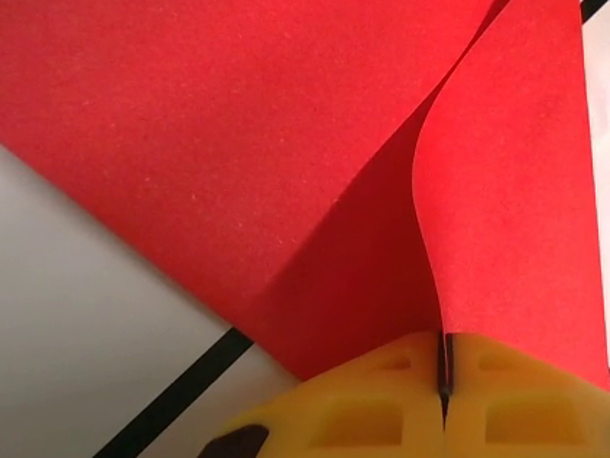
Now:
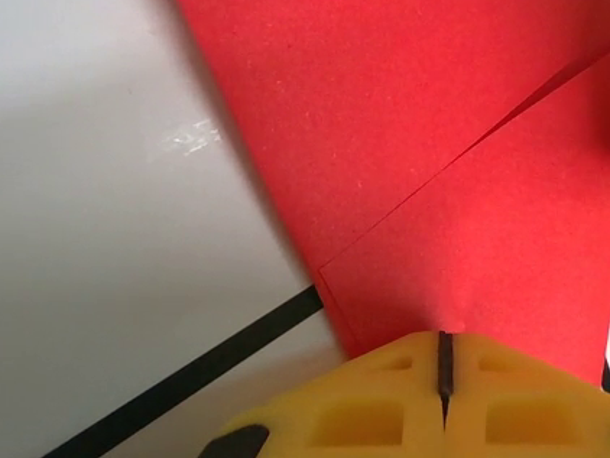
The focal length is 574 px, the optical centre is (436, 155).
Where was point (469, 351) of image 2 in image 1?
on the gripper
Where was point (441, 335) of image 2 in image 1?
on the gripper
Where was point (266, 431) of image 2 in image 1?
on the gripper
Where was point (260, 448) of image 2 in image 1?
on the gripper
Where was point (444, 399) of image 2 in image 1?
on the gripper
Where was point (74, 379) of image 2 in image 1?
out of view
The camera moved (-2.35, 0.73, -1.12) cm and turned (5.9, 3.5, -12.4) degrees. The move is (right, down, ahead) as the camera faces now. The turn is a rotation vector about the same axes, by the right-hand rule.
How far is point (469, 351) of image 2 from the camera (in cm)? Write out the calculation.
In image 1: it moves with the camera, so can't triangulate
Depth ≈ 8.3 cm
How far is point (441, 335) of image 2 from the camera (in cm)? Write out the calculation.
In image 1: it moves with the camera, so can't triangulate
Depth ≈ 8.8 cm
